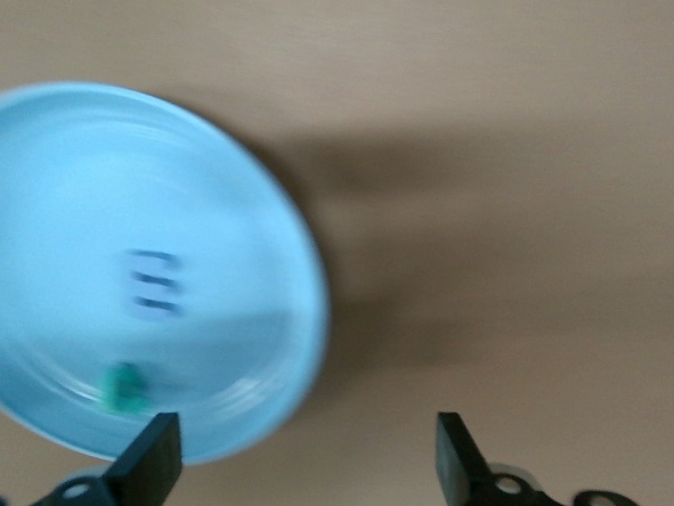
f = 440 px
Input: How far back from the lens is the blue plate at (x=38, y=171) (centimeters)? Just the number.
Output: 20.3
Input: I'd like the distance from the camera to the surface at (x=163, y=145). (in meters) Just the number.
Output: 0.196
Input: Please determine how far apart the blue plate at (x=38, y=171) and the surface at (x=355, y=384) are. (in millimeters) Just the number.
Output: 191
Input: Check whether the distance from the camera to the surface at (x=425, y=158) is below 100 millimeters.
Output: no
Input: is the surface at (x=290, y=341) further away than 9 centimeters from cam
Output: yes
